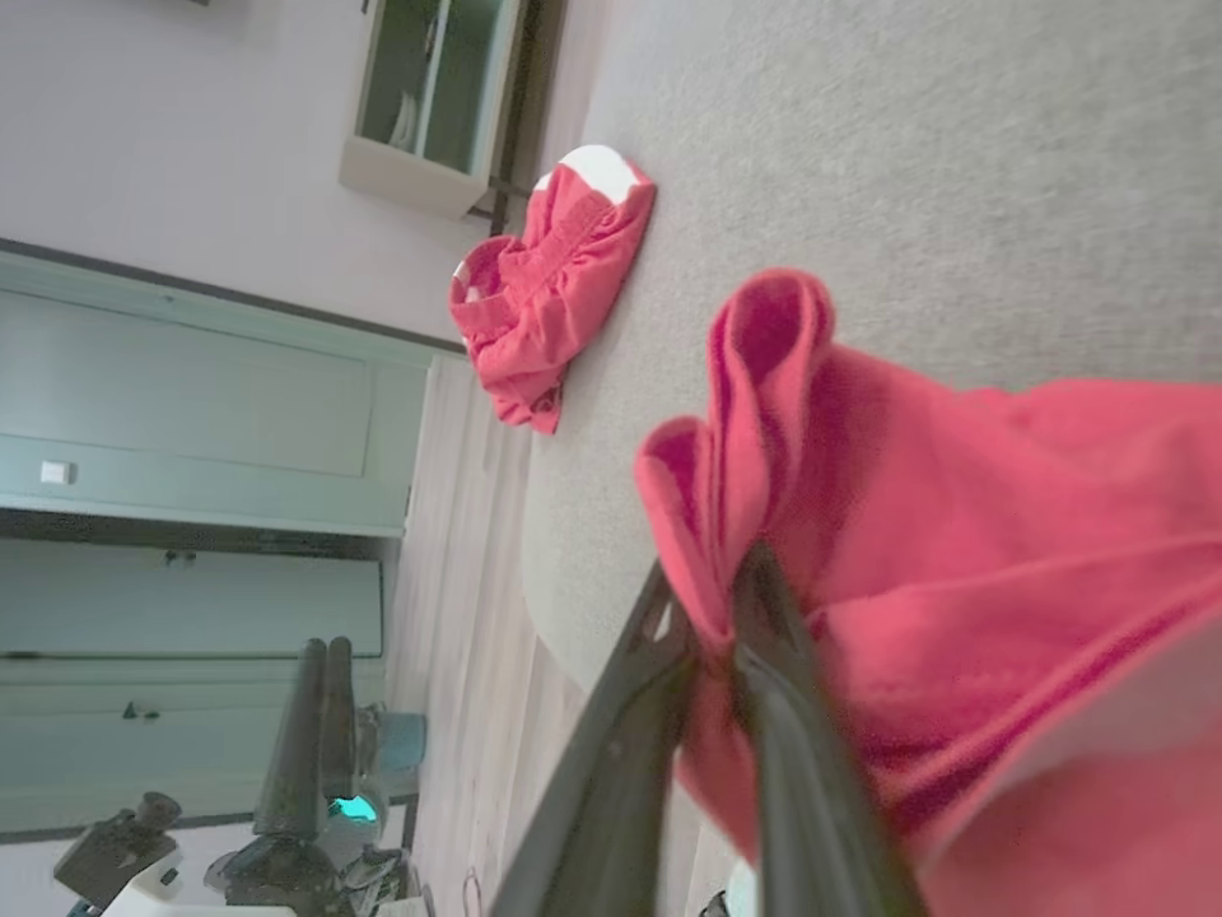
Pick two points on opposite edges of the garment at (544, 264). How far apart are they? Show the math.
Real span: about 15.5 cm
Opposite edges: (486, 390), (599, 147)
Span in the image = sqrt((599 - 486)^2 + (390 - 147)^2) = 268 px
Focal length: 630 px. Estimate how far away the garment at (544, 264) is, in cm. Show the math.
Distance from the camera = focal length * real span / span in the image = 630 * 15.5 / 268 = 36.4 cm
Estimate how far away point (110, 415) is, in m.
2.333
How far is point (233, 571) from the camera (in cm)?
294.8
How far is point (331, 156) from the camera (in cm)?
181.7
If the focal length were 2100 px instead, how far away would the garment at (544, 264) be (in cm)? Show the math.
Distance from the camera = focal length * real span / span in the image = 2100 * 15.5 / 268 = 121.5 cm
